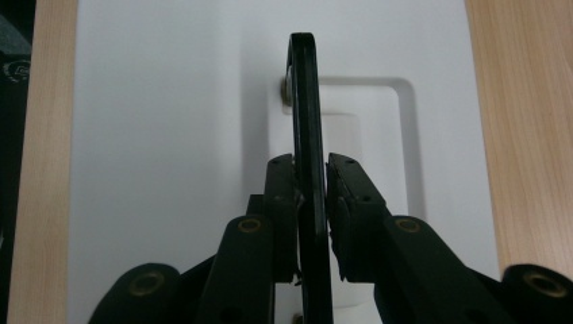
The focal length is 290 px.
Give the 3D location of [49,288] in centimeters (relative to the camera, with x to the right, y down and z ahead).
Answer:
(-19.0, 10.1, 23.4)

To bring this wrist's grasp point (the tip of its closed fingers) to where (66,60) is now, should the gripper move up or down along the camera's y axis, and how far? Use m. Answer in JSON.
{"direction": "up", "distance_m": 0.101}

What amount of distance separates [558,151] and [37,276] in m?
0.511

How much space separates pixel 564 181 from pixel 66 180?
0.485m

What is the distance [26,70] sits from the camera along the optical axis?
330 millimetres

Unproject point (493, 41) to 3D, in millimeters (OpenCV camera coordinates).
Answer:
(233, -136, 324)

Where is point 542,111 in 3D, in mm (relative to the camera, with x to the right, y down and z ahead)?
(282, -56, 318)

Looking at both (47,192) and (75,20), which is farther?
(75,20)

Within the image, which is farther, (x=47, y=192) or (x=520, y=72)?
(x=520, y=72)

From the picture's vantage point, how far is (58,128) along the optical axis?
0.254 metres

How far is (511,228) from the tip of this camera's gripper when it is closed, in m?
0.289

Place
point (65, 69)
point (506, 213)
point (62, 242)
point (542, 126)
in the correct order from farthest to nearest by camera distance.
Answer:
point (542, 126) → point (506, 213) → point (65, 69) → point (62, 242)

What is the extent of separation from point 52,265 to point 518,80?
487 mm

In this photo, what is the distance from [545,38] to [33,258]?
55.7cm

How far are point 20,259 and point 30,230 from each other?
0.024 m

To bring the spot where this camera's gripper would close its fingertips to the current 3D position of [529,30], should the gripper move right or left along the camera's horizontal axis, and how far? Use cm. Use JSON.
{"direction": "right", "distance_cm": 26.9}

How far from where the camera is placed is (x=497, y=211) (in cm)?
29.4

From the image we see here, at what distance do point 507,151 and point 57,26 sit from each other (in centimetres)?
45.8

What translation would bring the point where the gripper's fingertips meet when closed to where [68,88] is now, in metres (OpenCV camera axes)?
(-0.203, -0.075, 0.147)

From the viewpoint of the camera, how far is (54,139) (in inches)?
9.91

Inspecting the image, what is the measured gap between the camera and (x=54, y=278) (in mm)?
236

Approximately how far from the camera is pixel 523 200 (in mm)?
299

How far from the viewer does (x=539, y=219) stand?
298mm

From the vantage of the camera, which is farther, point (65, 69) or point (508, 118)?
point (508, 118)

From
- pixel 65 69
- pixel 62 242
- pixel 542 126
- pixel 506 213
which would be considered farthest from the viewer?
pixel 542 126

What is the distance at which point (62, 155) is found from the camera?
0.251 m

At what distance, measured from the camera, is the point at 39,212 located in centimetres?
24.2
